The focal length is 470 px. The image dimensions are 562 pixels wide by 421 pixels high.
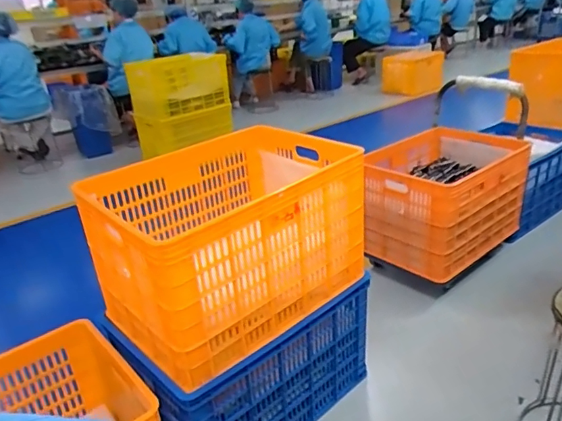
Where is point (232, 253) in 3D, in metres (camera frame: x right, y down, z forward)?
(-0.105, 0.092, 1.017)

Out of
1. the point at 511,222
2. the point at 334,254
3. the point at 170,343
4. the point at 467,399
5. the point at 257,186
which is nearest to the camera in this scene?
the point at 170,343

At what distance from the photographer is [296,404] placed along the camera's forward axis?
1.32 meters

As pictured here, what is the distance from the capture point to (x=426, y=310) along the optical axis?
1.87 m

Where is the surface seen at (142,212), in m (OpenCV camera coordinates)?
(-0.396, 0.005, 1.350)

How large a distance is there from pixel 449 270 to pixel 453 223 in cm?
19.1

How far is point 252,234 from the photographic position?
3.428 ft

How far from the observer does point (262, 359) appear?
3.766 ft

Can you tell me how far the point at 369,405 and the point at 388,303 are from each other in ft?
1.33

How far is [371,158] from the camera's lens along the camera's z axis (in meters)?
1.96

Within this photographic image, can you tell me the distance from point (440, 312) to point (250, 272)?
1057 mm

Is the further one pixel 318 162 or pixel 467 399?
pixel 467 399

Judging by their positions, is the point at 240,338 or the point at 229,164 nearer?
the point at 240,338

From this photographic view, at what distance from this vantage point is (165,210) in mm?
1397

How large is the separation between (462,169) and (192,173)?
1.28 m

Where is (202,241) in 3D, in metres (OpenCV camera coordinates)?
(-0.156, 0.062, 0.946)

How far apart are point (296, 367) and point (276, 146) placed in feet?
2.24

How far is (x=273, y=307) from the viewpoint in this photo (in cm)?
117.1

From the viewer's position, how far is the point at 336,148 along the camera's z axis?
54.23 inches

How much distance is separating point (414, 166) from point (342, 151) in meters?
0.82

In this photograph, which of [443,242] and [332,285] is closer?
[332,285]

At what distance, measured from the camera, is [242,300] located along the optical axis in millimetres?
1081

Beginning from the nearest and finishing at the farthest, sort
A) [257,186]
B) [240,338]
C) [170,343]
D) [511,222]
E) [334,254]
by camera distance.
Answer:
[170,343] < [240,338] < [334,254] < [257,186] < [511,222]
